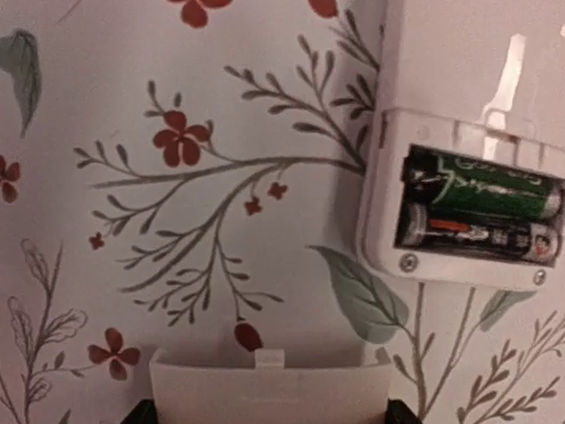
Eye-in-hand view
the depth at the surface at <530, 231> in centimetres?

About 8.3 centimetres

camera to the surface at <47, 369> distance pls
I need it in centimetres.

About 9.5 centimetres

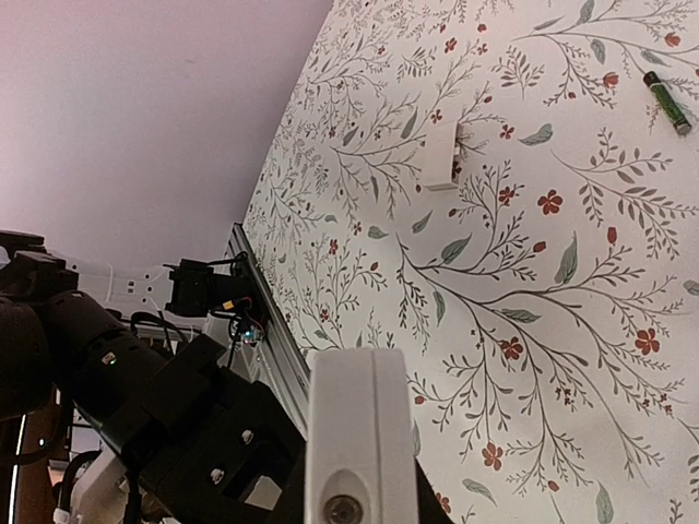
the depth at the surface at <654, 265> in centimetres?

About 15.1 centimetres

camera to the surface at <251, 332> distance pls
I need it in centimetres.

About 54.8 centimetres

